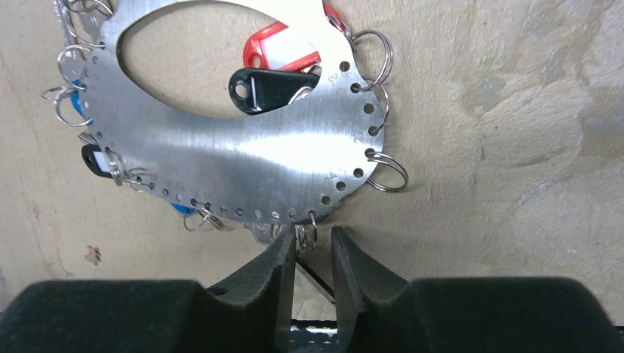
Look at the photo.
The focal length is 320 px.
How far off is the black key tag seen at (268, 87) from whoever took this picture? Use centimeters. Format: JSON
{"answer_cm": 14.1}
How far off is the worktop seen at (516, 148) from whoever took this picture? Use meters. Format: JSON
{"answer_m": 0.124}
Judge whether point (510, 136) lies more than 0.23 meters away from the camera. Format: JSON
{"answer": false}
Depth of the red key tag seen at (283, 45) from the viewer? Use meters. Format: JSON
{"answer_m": 0.139}
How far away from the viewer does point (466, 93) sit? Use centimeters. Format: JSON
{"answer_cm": 12.4}
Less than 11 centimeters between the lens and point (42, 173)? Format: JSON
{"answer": false}
